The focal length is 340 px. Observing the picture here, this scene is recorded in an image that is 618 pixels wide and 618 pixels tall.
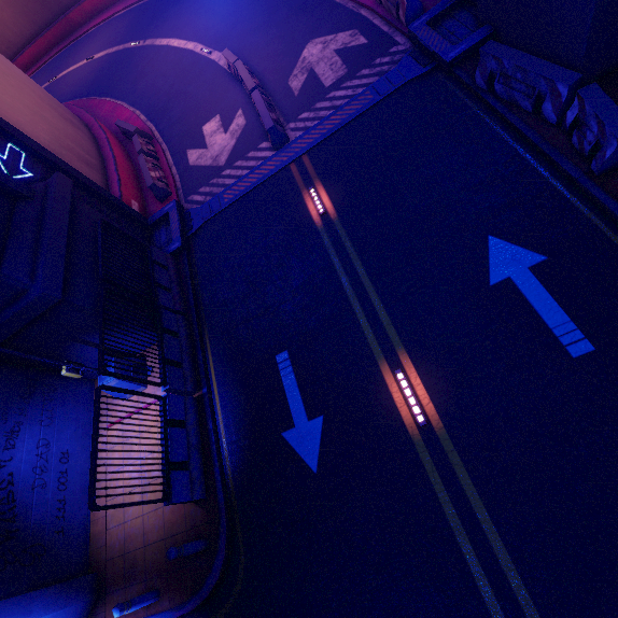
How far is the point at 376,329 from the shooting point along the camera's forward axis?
319 inches

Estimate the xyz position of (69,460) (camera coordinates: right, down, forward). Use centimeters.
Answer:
(-700, 441, 982)

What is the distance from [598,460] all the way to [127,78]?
28.4 meters

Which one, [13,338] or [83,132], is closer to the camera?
[13,338]

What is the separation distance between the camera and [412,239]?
27.9 feet

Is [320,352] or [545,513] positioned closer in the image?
[545,513]

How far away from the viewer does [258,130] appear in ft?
42.6

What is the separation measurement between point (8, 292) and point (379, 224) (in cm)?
909

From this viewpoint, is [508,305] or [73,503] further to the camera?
[73,503]

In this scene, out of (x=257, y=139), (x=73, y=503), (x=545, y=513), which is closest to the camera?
(x=545, y=513)

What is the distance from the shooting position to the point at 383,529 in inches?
261

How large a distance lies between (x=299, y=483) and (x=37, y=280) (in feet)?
24.6

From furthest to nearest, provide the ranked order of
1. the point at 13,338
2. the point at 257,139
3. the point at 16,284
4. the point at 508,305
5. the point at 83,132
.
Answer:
the point at 83,132
the point at 257,139
the point at 13,338
the point at 16,284
the point at 508,305

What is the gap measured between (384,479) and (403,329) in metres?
3.10

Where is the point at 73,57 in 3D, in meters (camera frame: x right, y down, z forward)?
(-20.89, -22.28, 29.31)

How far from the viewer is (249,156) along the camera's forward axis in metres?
12.7

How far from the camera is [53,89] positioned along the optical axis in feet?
93.7

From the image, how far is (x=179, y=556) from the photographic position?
7062 millimetres

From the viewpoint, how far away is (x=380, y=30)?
39.0 ft

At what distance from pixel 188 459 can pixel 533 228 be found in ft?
30.8

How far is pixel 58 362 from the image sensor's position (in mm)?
8810

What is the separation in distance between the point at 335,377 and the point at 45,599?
8.32 m

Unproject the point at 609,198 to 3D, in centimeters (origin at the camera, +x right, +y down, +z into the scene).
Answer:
(572, -211, 679)
